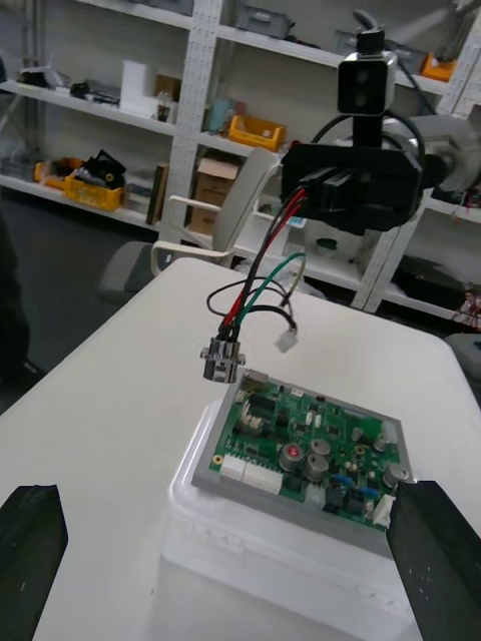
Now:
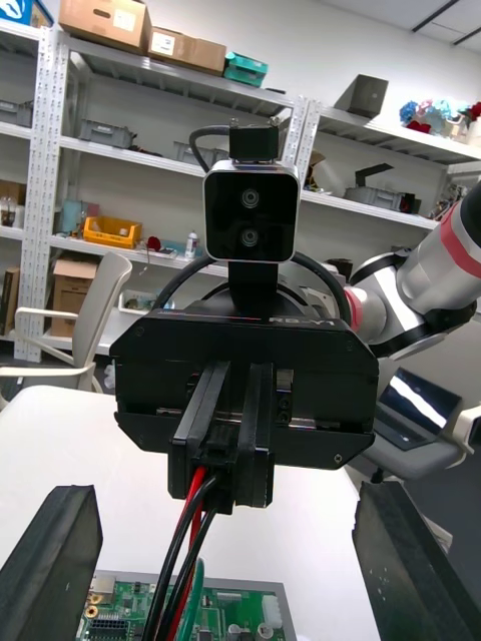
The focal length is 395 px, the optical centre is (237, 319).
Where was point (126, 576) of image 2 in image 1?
[274, 380]
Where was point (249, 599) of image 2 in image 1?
[370, 421]
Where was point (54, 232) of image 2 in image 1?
[202, 130]
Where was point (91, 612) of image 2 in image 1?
[249, 392]
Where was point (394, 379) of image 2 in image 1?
out of view
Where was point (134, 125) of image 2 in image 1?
[293, 12]
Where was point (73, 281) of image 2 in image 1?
[214, 181]
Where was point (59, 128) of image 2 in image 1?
[218, 16]
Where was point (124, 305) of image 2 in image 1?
[259, 210]
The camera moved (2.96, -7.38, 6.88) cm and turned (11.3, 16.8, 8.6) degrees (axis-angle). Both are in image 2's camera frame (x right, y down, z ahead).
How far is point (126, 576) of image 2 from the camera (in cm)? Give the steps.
Match in image 1: (274, 380)
Lens distortion: too large to triangulate
Depth ≈ 34.3 cm
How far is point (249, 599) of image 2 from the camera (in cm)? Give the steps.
Match in image 1: (370, 421)
Lens distortion: too large to triangulate
Depth ≈ 35.1 cm
